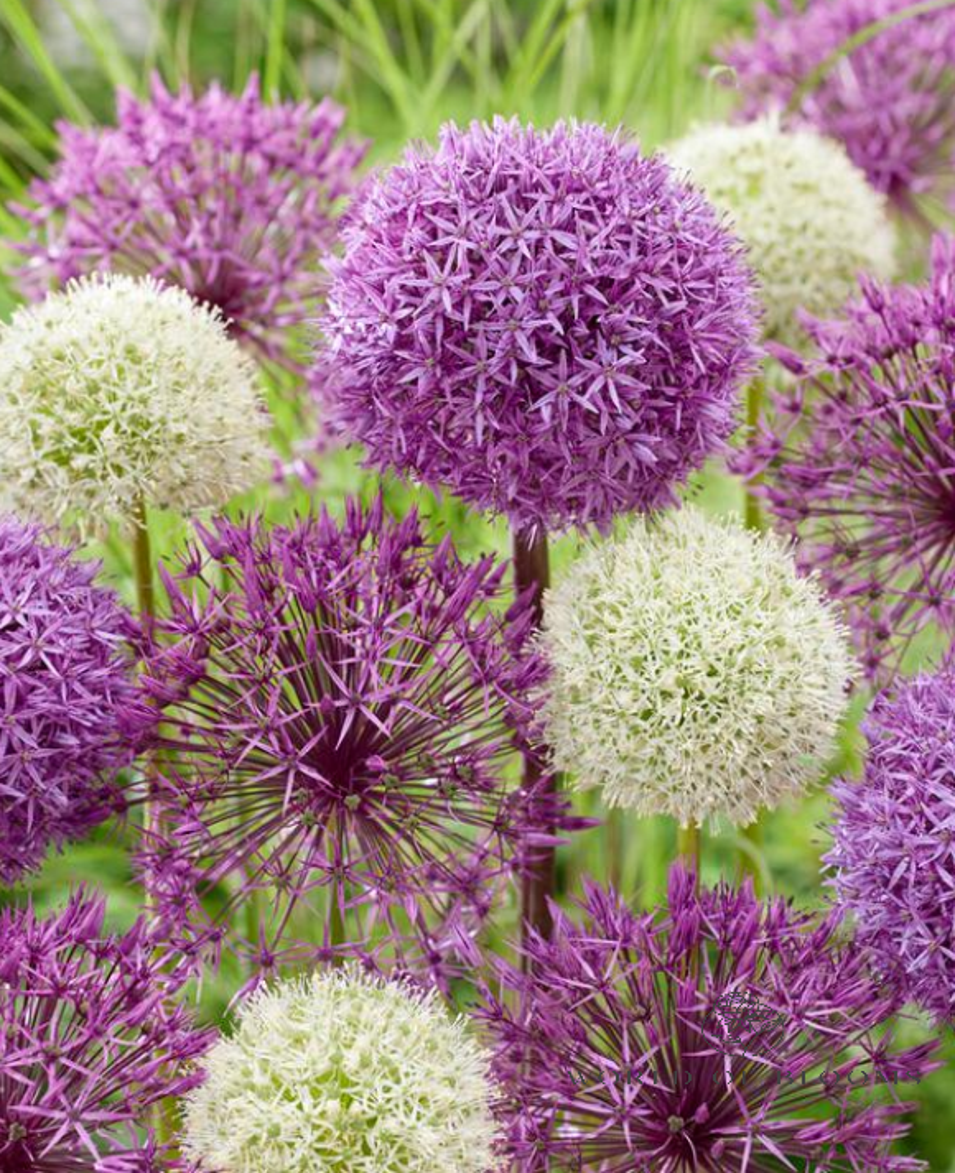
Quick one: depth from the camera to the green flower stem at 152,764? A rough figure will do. approximately 795mm
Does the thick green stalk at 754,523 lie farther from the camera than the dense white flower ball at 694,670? yes
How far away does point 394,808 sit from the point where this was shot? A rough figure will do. approximately 786mm
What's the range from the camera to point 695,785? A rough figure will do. approximately 773mm
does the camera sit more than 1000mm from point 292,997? no
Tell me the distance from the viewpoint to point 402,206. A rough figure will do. approximately 758mm
